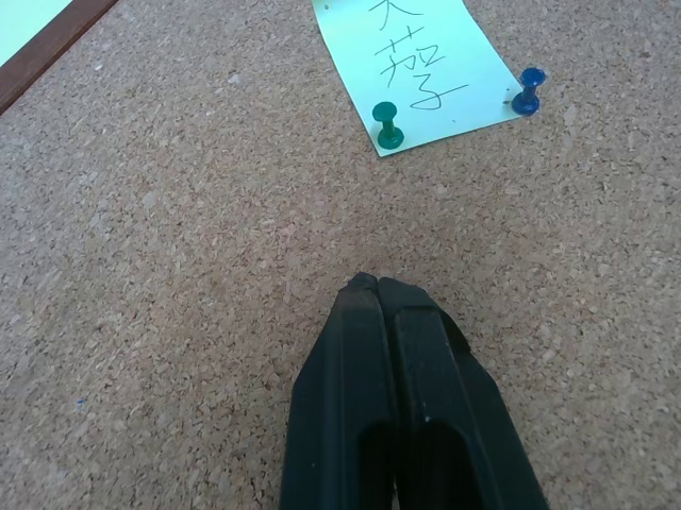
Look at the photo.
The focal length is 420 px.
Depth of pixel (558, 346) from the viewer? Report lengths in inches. 3.7 in or so.
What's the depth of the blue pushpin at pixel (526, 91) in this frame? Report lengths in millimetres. Its depth is about 121 mm.
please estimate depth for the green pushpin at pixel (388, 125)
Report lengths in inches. Looks like 4.7 in.
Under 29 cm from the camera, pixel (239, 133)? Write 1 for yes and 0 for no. 1
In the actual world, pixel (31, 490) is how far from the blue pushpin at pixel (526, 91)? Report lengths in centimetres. It's about 16.4 cm.
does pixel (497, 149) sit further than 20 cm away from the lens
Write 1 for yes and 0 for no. 0
